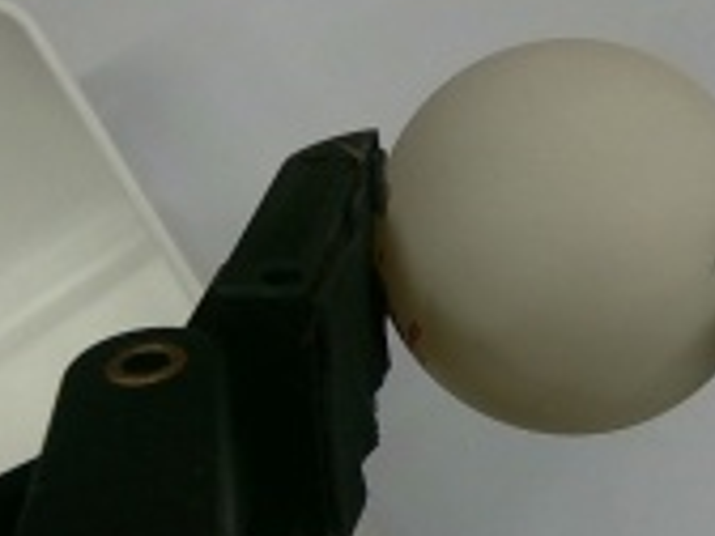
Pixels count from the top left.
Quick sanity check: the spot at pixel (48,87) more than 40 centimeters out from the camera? no
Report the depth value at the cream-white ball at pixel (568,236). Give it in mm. 71 millimeters
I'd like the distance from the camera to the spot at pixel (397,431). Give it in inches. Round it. 10 inches
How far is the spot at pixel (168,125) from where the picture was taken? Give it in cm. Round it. 31 centimeters
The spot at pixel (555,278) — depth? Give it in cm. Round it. 7 centimeters
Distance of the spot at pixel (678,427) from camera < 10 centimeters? no
